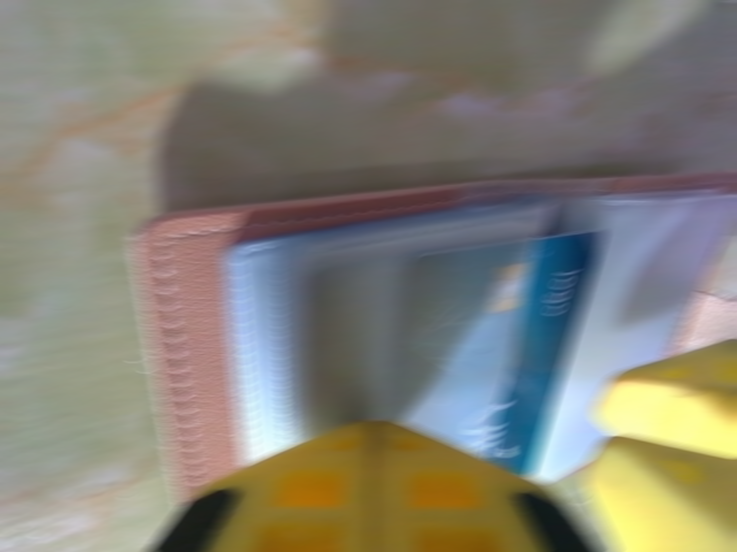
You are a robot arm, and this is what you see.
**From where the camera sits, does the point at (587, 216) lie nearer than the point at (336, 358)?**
no

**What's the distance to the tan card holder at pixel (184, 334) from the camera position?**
7.4 centimeters

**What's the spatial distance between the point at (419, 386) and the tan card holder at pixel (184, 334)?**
4.9 centimeters

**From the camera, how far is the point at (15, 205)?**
6.0 centimeters

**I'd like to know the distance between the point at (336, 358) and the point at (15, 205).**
5.4 centimeters

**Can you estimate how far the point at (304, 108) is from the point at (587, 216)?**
7.1 centimeters

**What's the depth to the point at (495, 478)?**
6.7 centimeters

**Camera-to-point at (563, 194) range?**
10.4 centimeters

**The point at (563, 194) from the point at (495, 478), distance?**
6.7 centimeters

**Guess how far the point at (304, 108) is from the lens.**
7.3 centimeters

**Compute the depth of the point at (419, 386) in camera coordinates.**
9.7 centimeters

